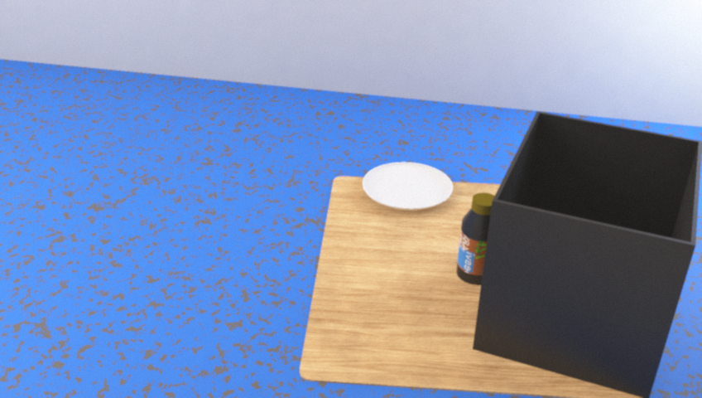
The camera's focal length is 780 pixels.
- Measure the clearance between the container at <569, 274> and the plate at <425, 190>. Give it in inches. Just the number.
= 4.8
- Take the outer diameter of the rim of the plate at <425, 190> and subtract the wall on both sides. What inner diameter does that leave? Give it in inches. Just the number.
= 5.0
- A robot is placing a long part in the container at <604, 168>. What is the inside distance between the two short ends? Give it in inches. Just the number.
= 8.5
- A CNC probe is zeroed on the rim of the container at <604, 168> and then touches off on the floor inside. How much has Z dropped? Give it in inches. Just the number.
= 7.4
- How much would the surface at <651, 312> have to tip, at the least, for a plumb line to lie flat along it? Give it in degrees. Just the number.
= 0
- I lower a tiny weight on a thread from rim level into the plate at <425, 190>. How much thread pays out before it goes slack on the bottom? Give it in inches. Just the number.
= 0.4
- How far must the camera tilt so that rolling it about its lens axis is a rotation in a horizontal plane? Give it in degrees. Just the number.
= 58
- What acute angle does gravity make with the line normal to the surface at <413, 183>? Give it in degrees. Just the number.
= 0
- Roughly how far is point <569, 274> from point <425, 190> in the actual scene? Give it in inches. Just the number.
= 15.8
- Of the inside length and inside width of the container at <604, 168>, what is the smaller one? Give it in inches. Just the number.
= 7.0
